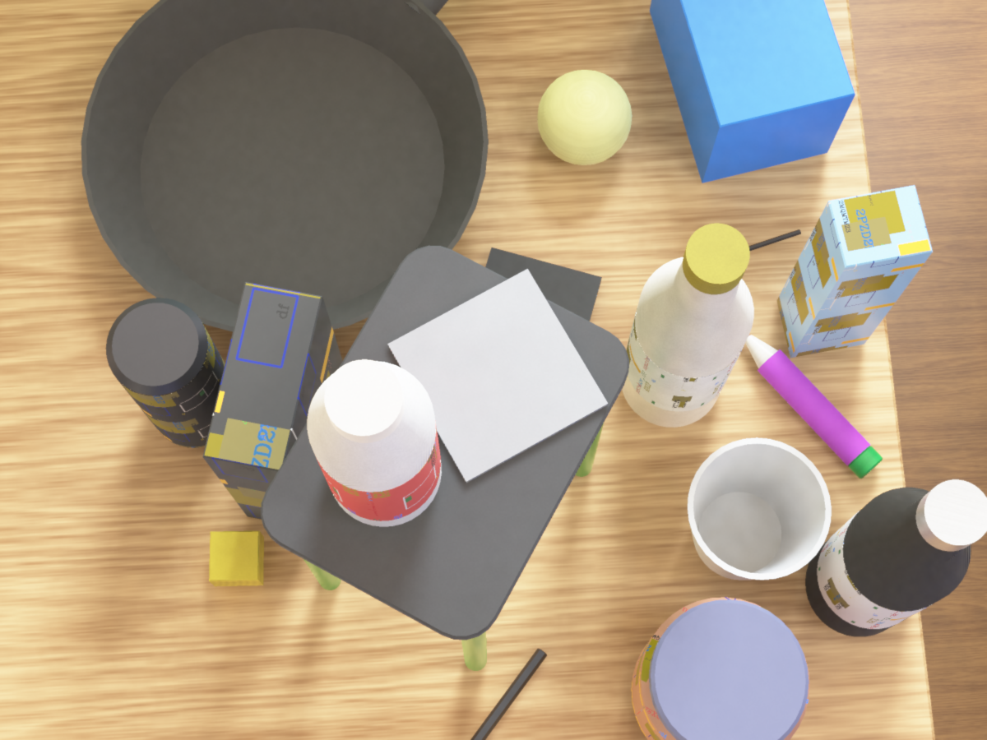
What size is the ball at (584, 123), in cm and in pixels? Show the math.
Real span ~ 5.6 cm
Endpoints: (584, 70), (584, 164)
Span in the image = 164 - 70 = 94 px
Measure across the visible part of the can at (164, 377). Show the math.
Real span ~ 5.2 cm
Endpoints: (135, 401), (211, 340)
Span in the image = sqrt((211 - 135)**2 + (401 - 340)**2) = 97 px
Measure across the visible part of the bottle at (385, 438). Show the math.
Real span ~ 4.9 cm
Endpoints: (320, 466), (434, 418)
Span in the image = sqrt((434 - 320)**2 + (466 - 418)**2) = 124 px
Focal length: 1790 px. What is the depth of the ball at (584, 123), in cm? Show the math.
Distance = focal length * real span / span in the image = 1790 * 5.6 / 94 = 106.6 cm
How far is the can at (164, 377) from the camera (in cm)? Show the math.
Distance = focal length * real span / span in the image = 1790 * 5.2 / 97 = 96.0 cm
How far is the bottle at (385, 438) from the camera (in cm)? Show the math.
Distance = focal length * real span / span in the image = 1790 * 4.9 / 124 = 70.7 cm
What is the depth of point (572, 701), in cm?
101.2
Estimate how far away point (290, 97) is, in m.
1.10
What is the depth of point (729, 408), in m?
1.06
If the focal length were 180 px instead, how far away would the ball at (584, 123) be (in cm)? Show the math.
Distance = focal length * real span / span in the image = 180 * 5.6 / 94 = 10.7 cm
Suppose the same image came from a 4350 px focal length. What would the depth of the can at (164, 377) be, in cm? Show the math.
Distance = focal length * real span / span in the image = 4350 * 5.2 / 97 = 233.2 cm
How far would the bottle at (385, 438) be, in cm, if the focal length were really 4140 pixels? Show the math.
Distance = focal length * real span / span in the image = 4140 * 4.9 / 124 = 163.6 cm
